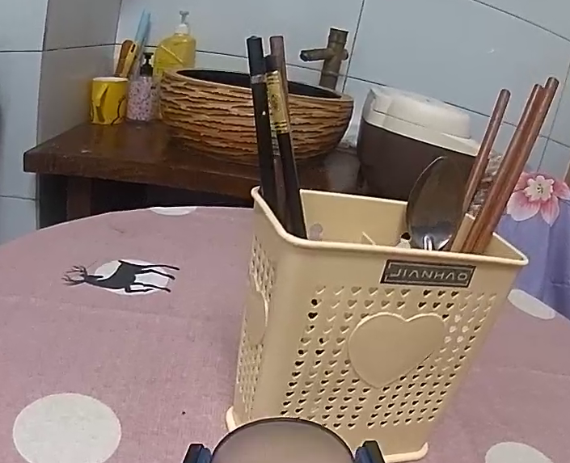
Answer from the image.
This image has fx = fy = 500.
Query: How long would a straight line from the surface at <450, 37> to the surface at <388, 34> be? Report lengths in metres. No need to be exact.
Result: About 0.16 m
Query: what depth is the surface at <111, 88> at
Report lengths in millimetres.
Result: About 1047 mm
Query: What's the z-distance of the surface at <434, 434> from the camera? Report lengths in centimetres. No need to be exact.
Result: About 33 cm
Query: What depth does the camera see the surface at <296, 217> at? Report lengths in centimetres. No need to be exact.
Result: About 25 cm
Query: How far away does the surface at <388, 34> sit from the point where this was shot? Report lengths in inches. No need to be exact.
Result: About 46 in
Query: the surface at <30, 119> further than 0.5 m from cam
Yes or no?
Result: Yes
